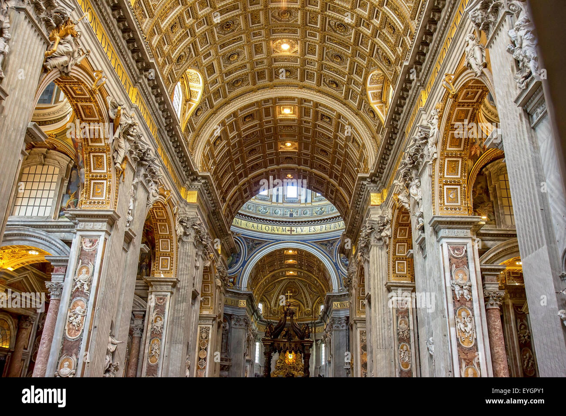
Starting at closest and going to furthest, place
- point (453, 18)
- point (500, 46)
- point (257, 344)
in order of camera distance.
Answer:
point (500, 46) < point (453, 18) < point (257, 344)

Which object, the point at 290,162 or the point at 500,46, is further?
the point at 290,162

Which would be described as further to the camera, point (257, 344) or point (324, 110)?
point (257, 344)

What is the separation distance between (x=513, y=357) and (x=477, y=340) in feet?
17.6

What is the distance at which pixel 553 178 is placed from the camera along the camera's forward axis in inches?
250

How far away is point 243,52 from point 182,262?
9.61 meters

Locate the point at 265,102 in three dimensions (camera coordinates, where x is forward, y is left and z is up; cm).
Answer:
(2389, 91, 549)

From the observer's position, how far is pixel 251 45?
20.3 m

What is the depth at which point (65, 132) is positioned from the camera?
15070 mm

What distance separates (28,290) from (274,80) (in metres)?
14.6

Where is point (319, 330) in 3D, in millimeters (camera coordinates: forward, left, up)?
(55062, -4335, -14564)

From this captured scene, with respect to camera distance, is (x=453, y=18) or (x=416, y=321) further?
(x=416, y=321)

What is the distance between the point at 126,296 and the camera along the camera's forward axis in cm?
1352

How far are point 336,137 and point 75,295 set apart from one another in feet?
53.9

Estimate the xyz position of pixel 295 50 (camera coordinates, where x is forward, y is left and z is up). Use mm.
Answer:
(20938, -563, 7157)

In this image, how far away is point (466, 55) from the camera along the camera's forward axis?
10.1 m

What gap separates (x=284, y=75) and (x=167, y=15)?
7980 mm

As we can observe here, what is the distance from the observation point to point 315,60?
2120 cm

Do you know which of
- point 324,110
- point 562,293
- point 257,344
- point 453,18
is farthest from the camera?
point 257,344

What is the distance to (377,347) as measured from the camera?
60.6ft

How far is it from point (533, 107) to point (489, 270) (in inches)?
278

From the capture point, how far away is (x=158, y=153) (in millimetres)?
16406

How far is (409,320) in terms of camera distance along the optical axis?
17656mm
